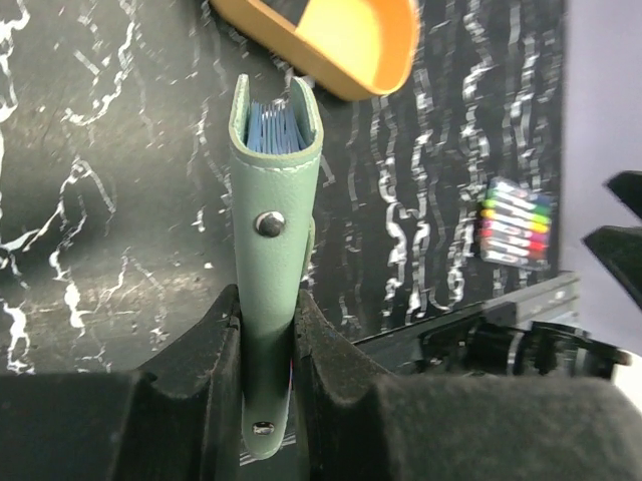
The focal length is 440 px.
The spot at (146, 55) or the spot at (491, 287), farther from camera? Tell me briefly. The spot at (491, 287), by depth.
Estimate the camera's range to the spot at (167, 83). (in metres) Tell me briefly. Depth: 0.294 metres.
From the camera's point of view, how much farther is the spot at (325, 294) than the spot at (94, 271) (metres)? Tell me briefly. Roughly 0.132 metres farther from the camera.
How far away does the spot at (58, 191) sit from the point where this was shot (metres)? Tell me briefly. About 0.254 metres from the camera.
the depth at the spot at (292, 42) (metres)? Answer in a sentence. I'd say 0.321 metres.
